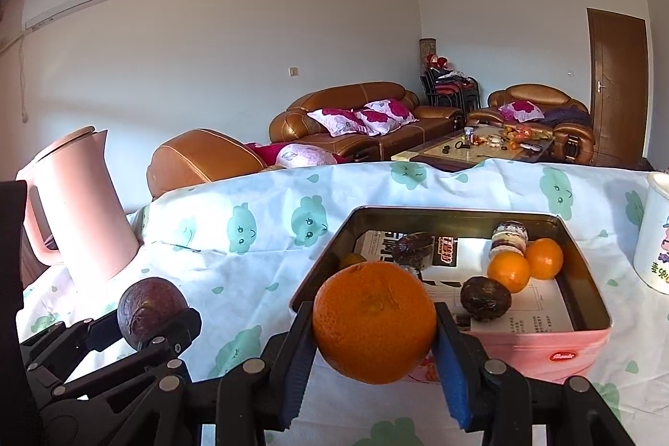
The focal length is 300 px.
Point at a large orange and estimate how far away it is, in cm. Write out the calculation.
Position in the image: (374, 319)
Endpoints: (312, 323), (436, 323)
Span in pixels = 436 − 312 = 124 px
Physical span ≈ 4.3 cm
Depth = focal length × physical span / span in pixels = 300 × 4.3 / 124 = 10.4 cm
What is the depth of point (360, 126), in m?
2.407
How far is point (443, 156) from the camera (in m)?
1.653
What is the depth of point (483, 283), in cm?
20.0
